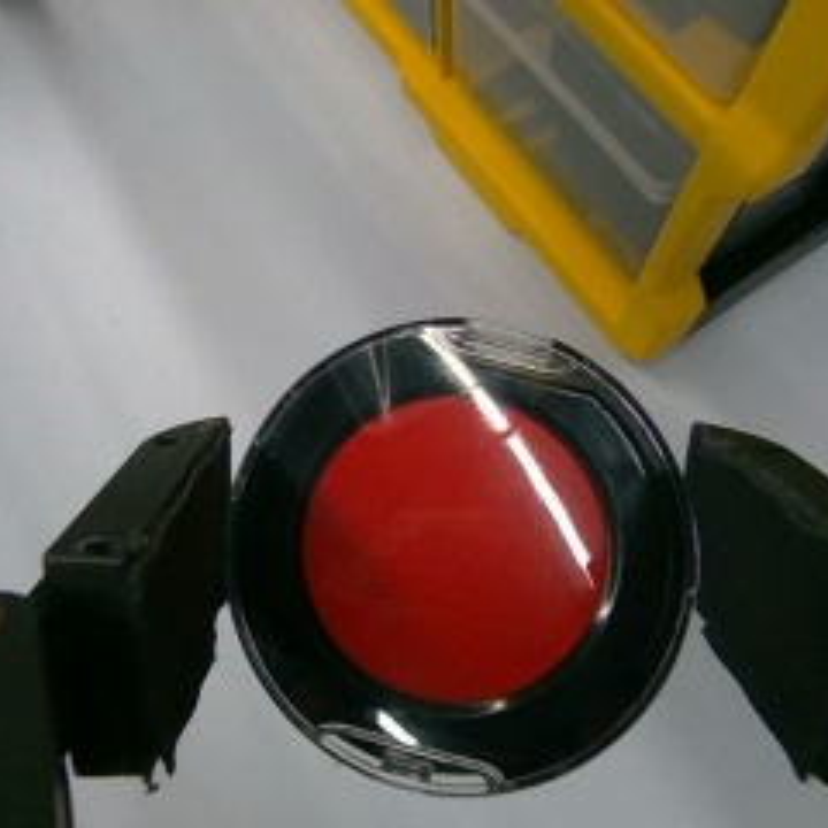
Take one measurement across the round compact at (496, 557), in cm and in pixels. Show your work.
Actual size ≈ 5.1 cm
Opposite edges: (229, 557), (695, 557)
Apparent size = 695 - 229 = 466 px
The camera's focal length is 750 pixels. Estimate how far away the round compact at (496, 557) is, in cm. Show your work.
Distance from the camera = focal length * actual size / apparent size = 750 * 5.1 / 466 = 8.2 cm
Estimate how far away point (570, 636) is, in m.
0.080
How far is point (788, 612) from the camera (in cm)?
7.5
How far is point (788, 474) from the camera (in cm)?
8.0
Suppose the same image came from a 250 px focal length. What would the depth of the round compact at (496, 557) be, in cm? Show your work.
Distance from the camera = focal length * actual size / apparent size = 250 * 5.1 / 466 = 2.7 cm
